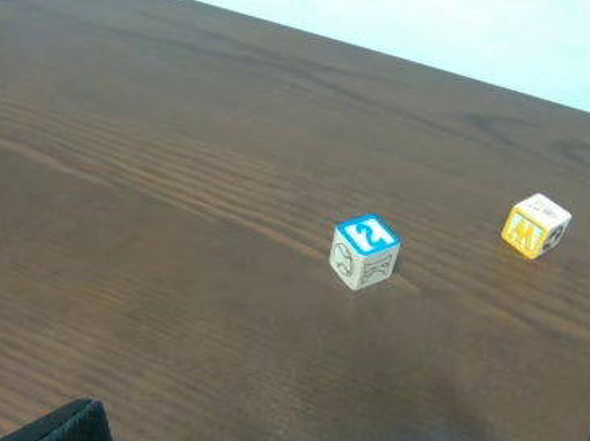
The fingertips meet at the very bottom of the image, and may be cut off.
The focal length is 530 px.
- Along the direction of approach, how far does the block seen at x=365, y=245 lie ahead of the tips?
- About 7.9 inches.
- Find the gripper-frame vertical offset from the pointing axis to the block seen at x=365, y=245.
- 2.4 inches down.
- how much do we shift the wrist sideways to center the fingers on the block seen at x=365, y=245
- 0.4 inches right.
